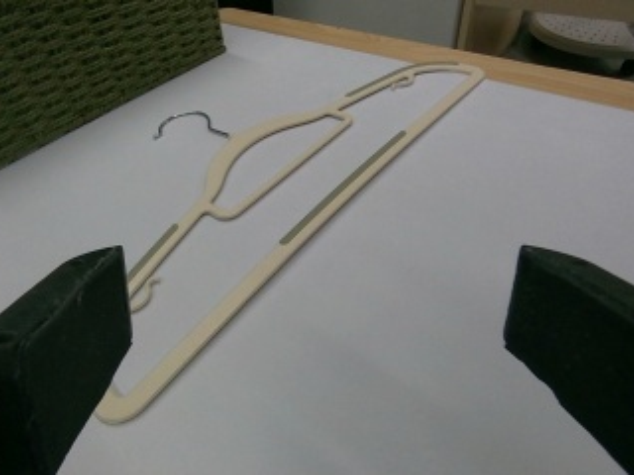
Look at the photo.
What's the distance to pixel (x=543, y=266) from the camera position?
0.088 metres.
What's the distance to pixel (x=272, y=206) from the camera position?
0.299 metres.
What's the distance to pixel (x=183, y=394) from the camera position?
0.203 metres.
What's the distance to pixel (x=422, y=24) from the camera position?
1.441 metres.
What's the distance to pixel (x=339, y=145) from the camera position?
0.346 metres.
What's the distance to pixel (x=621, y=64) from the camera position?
1.628 metres.
